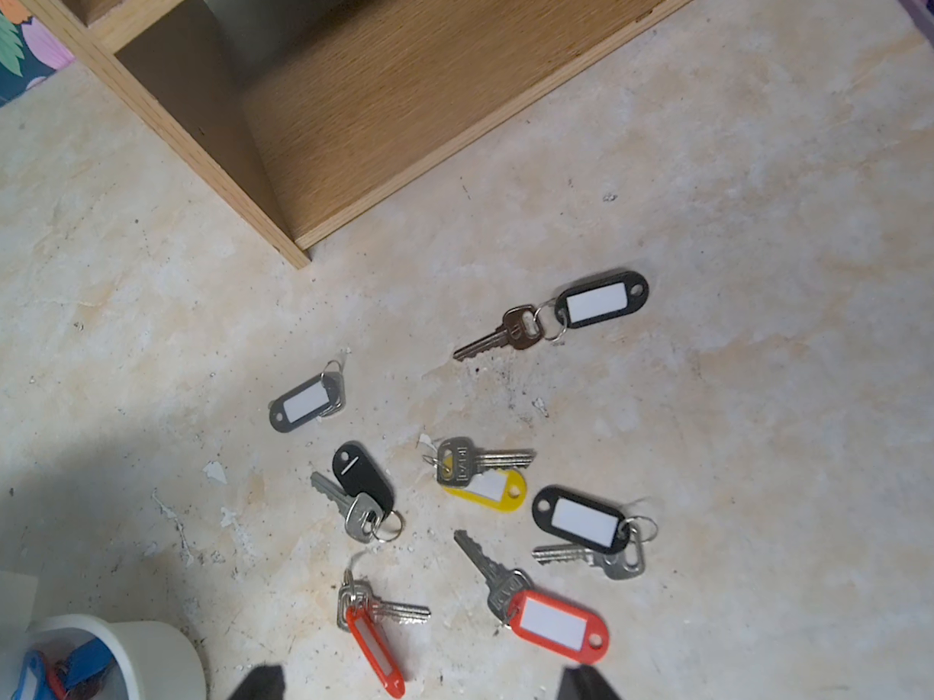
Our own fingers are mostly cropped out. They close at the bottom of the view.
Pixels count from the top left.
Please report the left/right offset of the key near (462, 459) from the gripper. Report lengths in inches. Right by 1.2 in
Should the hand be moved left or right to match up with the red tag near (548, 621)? Right
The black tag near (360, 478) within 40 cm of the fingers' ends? Yes
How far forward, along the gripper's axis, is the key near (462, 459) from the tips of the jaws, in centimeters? About 18.0 cm
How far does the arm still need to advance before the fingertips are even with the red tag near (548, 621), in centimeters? About 12.0 cm
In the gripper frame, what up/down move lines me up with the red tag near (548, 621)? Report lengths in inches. Down by 4.5 in
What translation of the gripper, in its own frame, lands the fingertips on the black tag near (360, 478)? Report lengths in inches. Left by 1.1 in, down by 3.3 in and forward by 7.4 in
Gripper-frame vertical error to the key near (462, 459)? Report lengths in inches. Down by 2.6 in
